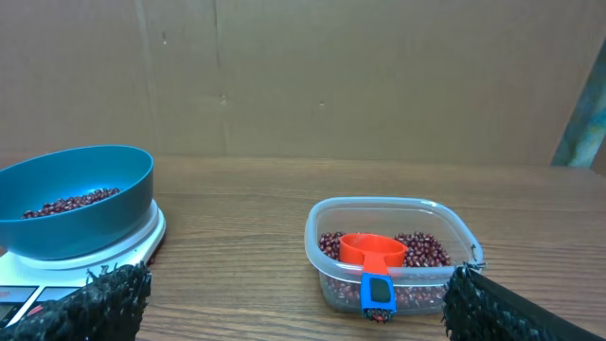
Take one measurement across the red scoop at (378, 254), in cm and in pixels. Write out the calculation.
Real span ≈ 5.9 cm
Endpoints: (340, 247), (403, 259)
Span in pixels = √((403 - 340)² + (259 - 247)²) = 64 px
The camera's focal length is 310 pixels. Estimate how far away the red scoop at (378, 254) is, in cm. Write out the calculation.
Depth = focal length · real span / span in pixels = 310 · 5.9 / 64 = 28.6 cm
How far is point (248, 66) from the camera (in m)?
0.567
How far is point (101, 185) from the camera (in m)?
0.411
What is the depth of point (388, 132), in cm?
60.6
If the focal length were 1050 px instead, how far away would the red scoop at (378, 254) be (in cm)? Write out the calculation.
Depth = focal length · real span / span in pixels = 1050 · 5.9 / 64 = 96.8 cm
